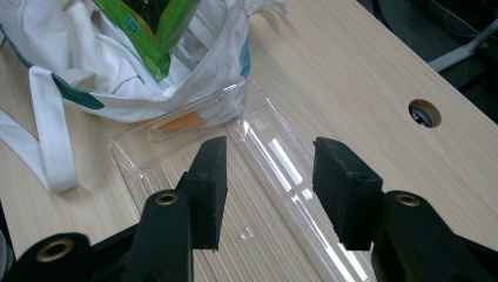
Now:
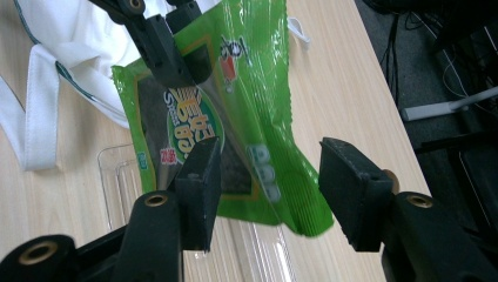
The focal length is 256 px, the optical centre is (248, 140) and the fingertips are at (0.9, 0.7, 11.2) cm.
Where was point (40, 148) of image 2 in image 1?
[59, 164]
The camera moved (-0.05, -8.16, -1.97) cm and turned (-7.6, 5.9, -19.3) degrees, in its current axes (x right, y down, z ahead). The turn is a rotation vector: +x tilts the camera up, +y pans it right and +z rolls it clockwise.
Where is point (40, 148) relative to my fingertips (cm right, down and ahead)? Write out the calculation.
Same point in image 1: (59, 164)
Lens distortion: small
Without the rotation = (59, 164) rotated by (7.6, -5.9, 19.3) degrees = (21, 56)
Parallax in y = 56 − 148 = -92 px
Pixels from centre = 56 − 140 = -84 px
Depth = (focal length × move down − pixels from centre × move ahead) / parallax = (256 × (-8.16) − (-84) × (-1.97)) / (-92) = (-2088.96 − 165.48) / (-92) = -2254.44 / (-92) = 24.5 cm
Right of the camera ≈ -20.1 cm
Down from the camera ≈ 0.8 cm
Offset = (right, down, depth) − fingertips = (-20.1, 0.8, 24.5) − (0.9, 0.7, 11.2) = (-21.0, 0.1, 13.3) cm
Between the fingers? no
